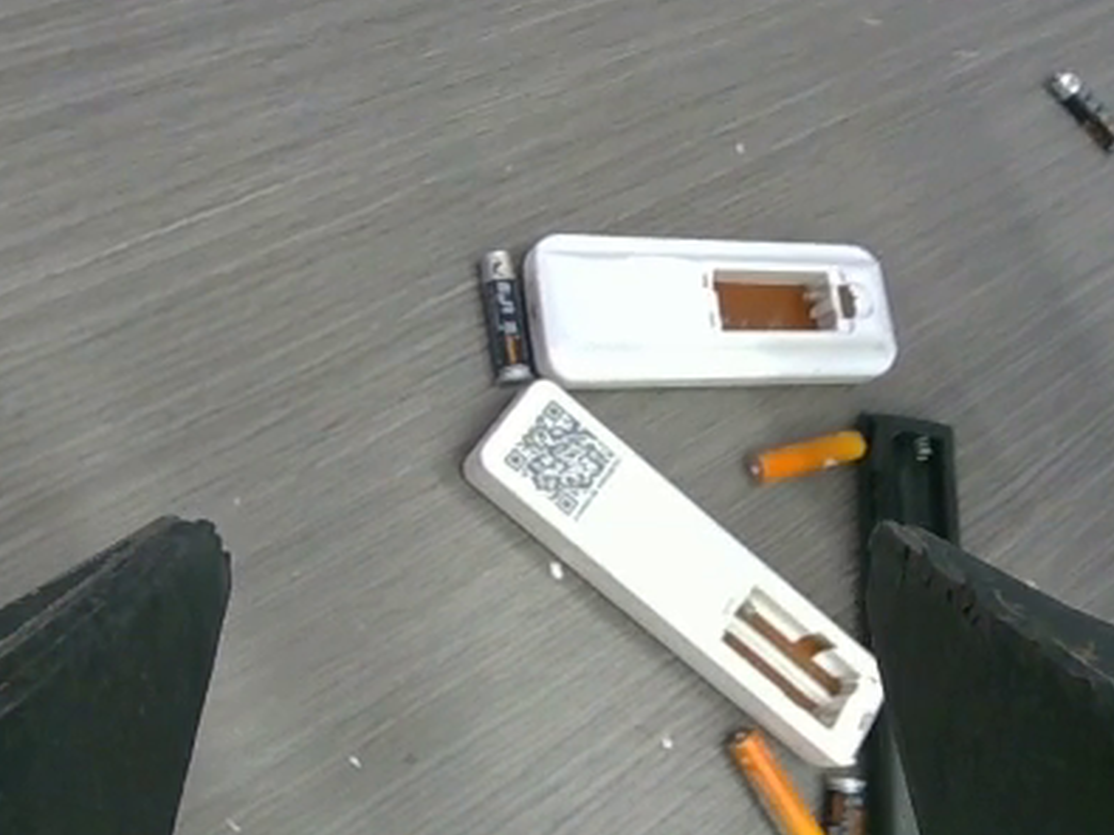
Would the orange battery at pixel x=788, y=816 have a bigger row number than the white casing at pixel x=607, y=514 in an image array where row 0 is the top?
[a] no [b] yes
[b]
If the orange battery at pixel x=788, y=816 and the white casing are sorted by x with reverse=False, which ends up last, the orange battery at pixel x=788, y=816 or the white casing?
[a] the orange battery [b] the white casing
[a]
If this photo were rotated 180 degrees, would the orange battery at pixel x=788, y=816 end up right of centre?
[a] no [b] yes
[a]
If the screen darkens row by row starting at the bottom, which of the orange battery at pixel x=788, y=816 or the white casing goes dark first?
[a] the orange battery [b] the white casing
[a]
